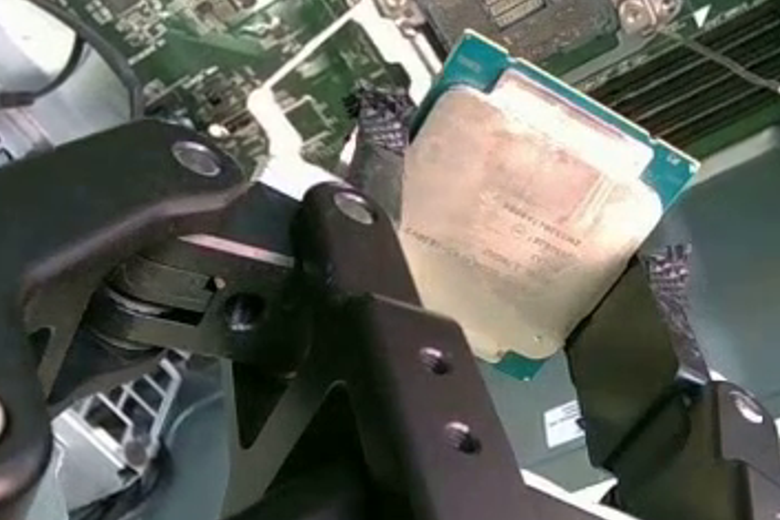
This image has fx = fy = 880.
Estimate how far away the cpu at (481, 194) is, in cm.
14.7
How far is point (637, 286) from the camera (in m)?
0.143
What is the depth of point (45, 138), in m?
0.362
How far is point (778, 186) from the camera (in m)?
0.314
